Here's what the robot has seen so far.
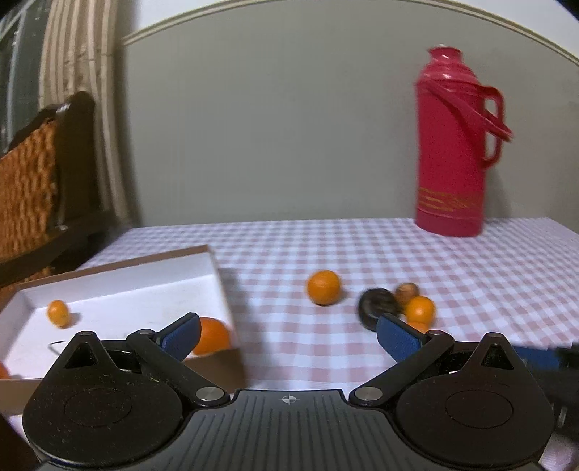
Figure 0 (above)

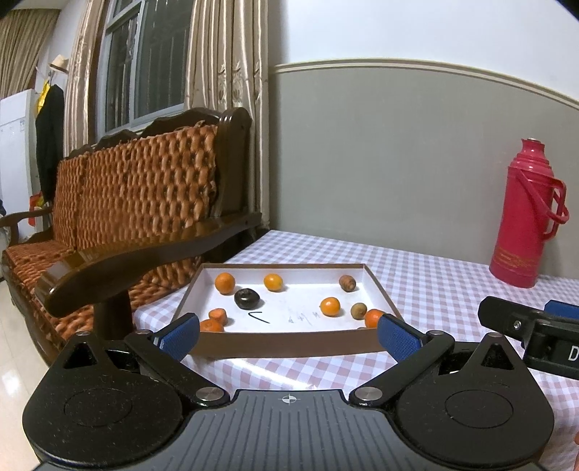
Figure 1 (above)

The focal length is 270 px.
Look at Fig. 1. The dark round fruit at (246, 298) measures 44 millimeters across.
